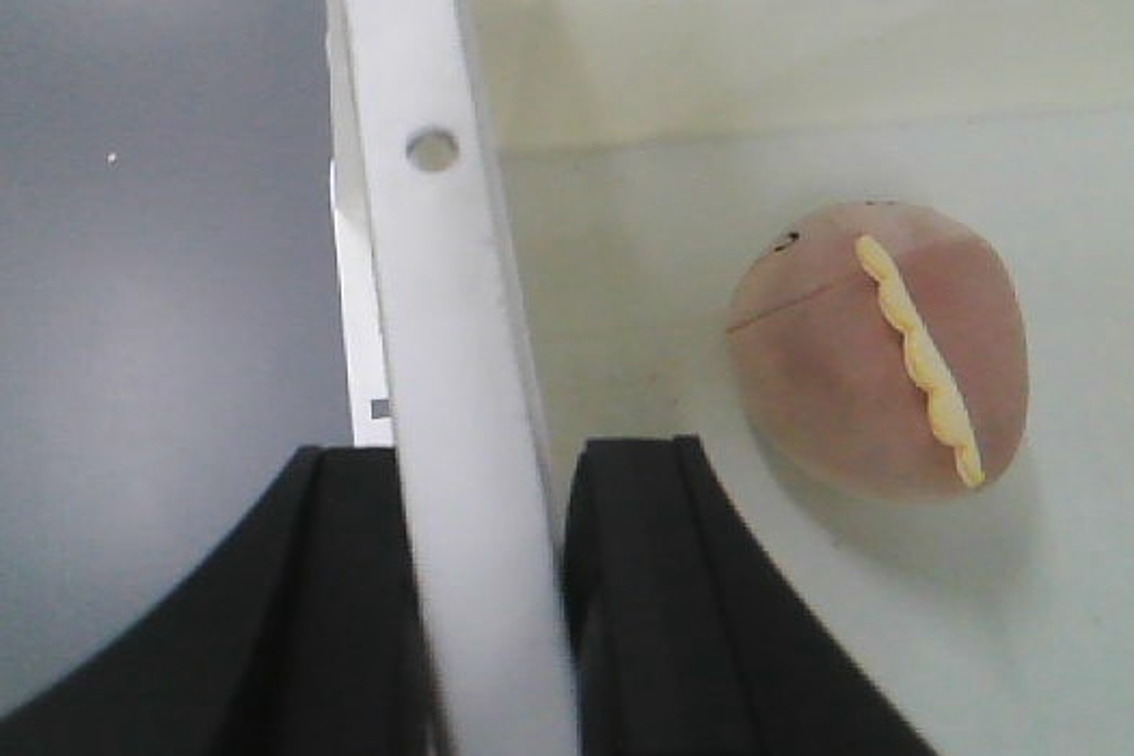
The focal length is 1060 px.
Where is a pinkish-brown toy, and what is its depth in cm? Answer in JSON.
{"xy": [880, 344], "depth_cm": 27.2}
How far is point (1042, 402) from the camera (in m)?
0.349
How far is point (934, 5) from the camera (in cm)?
32.0
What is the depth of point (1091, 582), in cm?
32.7
